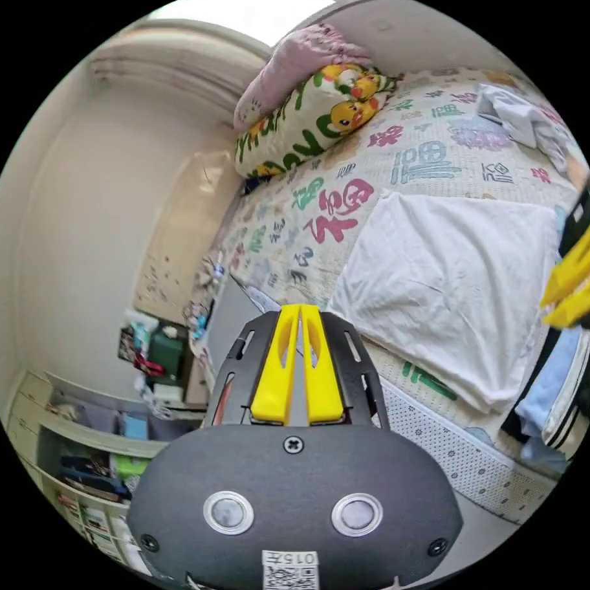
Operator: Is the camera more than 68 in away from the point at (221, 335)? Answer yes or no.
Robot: no
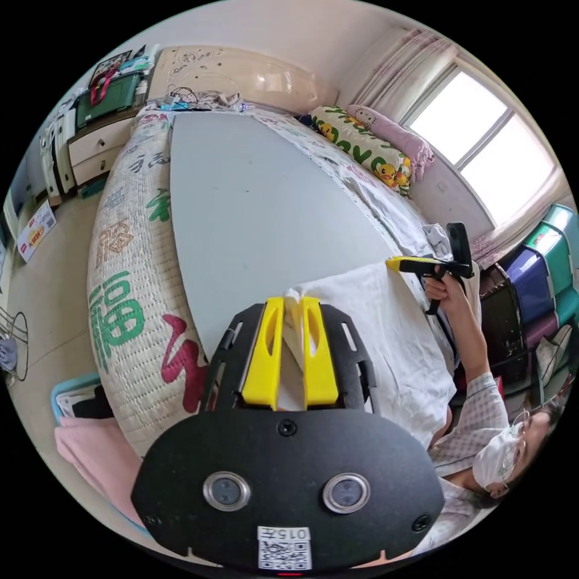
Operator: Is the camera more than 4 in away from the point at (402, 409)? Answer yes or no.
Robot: yes
